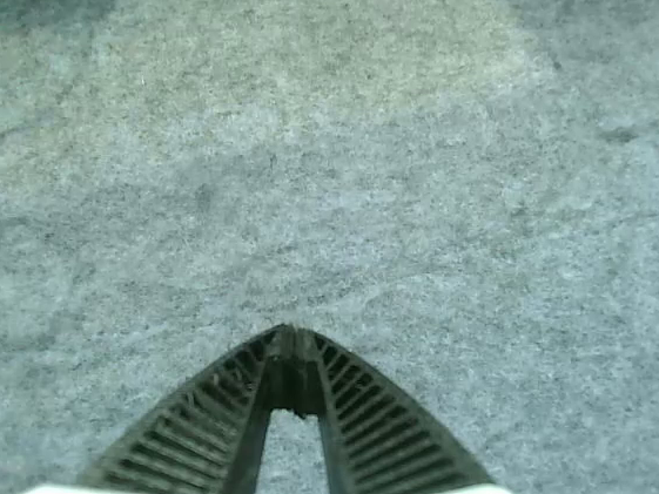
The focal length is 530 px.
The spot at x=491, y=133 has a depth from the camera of 8.2 inches.
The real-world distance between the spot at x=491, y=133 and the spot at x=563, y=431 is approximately 4.4 inches.
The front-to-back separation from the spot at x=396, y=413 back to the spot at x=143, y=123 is 4.9 inches.
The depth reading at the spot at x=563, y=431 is 6.5 inches.
